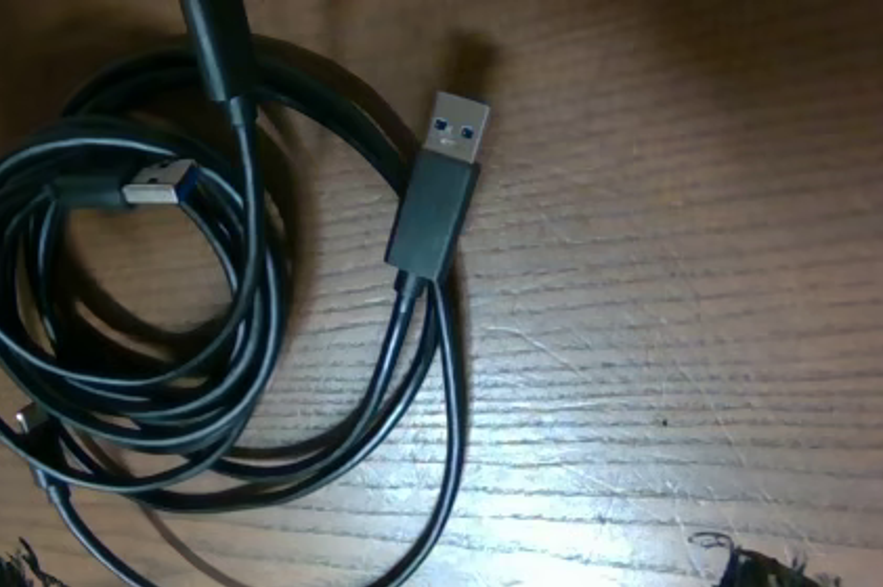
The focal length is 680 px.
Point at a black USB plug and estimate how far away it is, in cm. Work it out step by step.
Location: (428, 227)
Opposite edges: (412, 276), (468, 98)
Apparent size = sqrt((468 - 412)^2 + (276 - 98)^2) = 187 px
Actual size ≈ 3.9 cm
Distance = focal length * actual size / apparent size = 680 * 3.9 / 187 = 14.2 cm
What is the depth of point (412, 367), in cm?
17.8
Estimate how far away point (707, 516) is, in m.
0.18
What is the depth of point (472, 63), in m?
0.15
